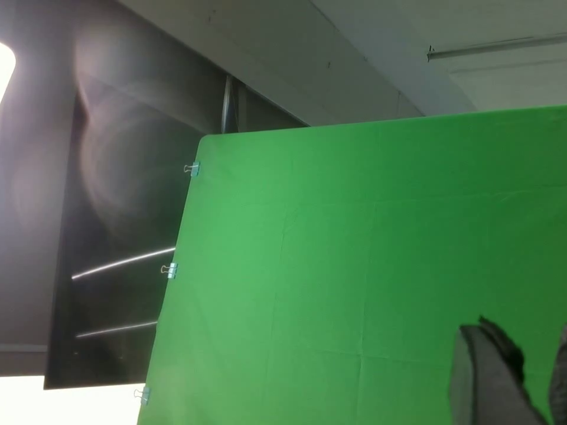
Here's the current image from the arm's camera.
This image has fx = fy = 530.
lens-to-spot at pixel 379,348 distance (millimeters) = 667
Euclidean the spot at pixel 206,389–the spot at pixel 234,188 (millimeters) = 334
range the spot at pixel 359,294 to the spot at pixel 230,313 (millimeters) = 239
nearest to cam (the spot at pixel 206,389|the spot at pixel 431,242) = spot at pixel 431,242
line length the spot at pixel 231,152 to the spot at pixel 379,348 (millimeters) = 454
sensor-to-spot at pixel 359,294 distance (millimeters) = 707
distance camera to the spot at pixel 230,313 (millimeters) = 846
